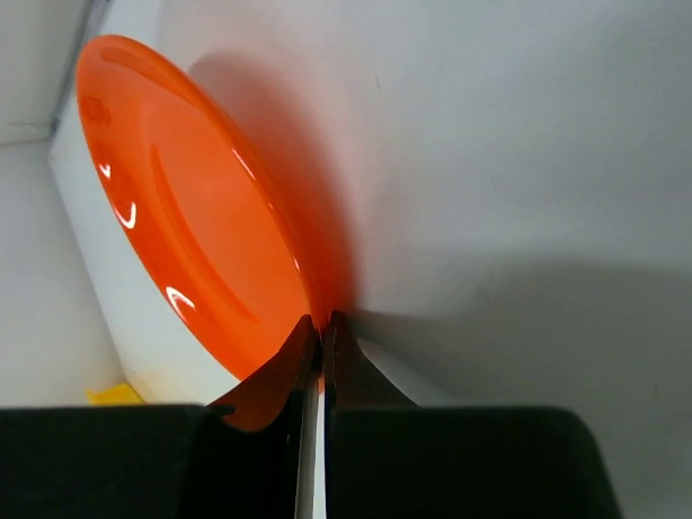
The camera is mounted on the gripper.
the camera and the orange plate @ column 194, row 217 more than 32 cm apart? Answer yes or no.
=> no
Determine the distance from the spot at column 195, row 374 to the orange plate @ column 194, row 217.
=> approximately 18.0 cm
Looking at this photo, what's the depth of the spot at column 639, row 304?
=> approximately 7.5 cm
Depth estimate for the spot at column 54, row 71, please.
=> approximately 42.2 cm
